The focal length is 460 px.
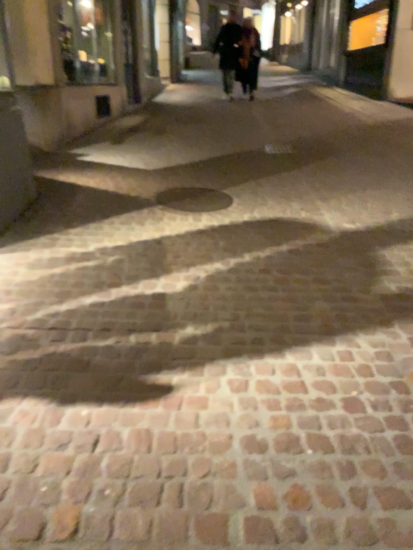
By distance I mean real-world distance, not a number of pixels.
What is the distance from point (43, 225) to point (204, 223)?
4.07 feet

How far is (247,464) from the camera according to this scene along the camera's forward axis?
1582 mm

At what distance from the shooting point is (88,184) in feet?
14.1

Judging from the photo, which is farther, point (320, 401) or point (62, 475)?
point (320, 401)

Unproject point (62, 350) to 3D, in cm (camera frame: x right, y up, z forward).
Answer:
(-66, -38, 213)

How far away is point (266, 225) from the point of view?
3.62 m

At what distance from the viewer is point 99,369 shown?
2004 mm

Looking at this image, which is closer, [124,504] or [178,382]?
[124,504]

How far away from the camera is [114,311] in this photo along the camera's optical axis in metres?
2.44

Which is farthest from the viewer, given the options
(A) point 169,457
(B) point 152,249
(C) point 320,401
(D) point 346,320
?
(B) point 152,249

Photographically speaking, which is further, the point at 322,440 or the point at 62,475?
the point at 322,440

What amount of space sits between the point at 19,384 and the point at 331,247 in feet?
7.31

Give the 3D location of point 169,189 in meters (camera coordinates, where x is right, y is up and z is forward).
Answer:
(-0.33, 0.75, 4.31)

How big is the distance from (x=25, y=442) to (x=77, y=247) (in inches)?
66.9

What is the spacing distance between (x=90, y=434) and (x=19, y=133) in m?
2.69

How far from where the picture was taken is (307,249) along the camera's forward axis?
3.21 metres

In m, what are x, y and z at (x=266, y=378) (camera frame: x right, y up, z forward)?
(0.26, -0.47, 1.98)

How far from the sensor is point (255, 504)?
144 cm

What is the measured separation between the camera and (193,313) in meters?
2.44

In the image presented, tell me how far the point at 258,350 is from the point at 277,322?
27 centimetres

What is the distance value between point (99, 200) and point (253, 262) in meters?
1.78

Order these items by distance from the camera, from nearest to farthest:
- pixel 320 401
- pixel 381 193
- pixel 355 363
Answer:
pixel 320 401, pixel 355 363, pixel 381 193

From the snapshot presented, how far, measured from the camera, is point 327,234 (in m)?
3.47
